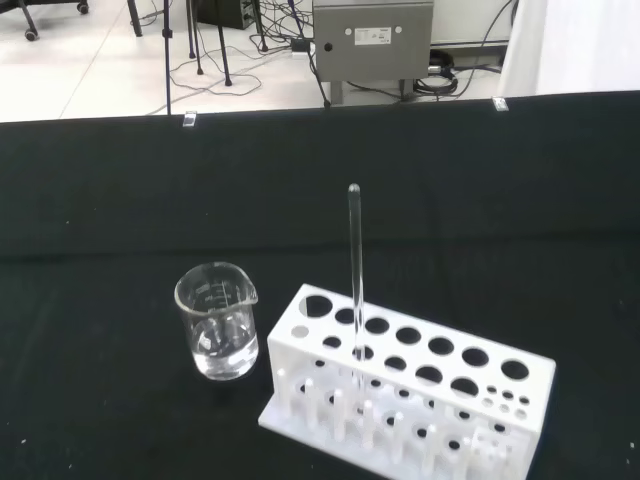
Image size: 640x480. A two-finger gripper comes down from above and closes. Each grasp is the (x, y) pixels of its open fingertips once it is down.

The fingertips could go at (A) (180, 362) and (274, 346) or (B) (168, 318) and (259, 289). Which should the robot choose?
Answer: B

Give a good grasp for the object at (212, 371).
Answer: [[170, 320], [265, 297]]

